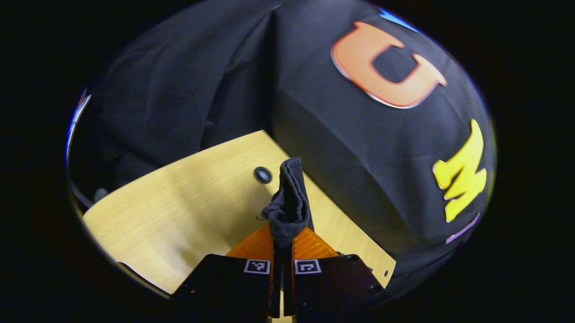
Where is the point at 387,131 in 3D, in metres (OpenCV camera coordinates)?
(0.243, -0.089, 0.277)

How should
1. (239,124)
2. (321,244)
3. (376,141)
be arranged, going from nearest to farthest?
(321,244)
(376,141)
(239,124)

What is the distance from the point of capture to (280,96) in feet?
1.213

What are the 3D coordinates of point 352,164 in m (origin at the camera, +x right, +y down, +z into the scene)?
(0.180, 0.002, 0.360)

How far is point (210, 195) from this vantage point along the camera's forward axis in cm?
30.5

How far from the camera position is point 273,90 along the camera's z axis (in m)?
0.373

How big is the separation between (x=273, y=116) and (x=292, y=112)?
0.079 meters

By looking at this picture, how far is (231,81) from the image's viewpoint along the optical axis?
425mm

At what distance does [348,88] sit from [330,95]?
53mm

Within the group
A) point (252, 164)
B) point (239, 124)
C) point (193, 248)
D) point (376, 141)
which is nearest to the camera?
point (193, 248)

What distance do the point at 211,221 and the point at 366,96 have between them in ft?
1.579

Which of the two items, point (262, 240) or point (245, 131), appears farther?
point (245, 131)

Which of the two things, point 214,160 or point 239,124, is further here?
point 239,124

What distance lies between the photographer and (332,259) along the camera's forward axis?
6.3cm

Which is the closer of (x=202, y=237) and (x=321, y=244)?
(x=321, y=244)

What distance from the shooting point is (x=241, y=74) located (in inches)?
15.76

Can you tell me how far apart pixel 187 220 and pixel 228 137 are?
1.492 feet

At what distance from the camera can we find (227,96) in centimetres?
47.2

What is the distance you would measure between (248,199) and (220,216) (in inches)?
3.62

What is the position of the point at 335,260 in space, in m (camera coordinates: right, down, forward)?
(0.029, 0.064, 0.062)

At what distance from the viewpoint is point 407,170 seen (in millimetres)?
277

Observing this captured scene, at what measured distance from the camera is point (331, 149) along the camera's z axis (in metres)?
0.373

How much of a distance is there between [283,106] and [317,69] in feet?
0.521
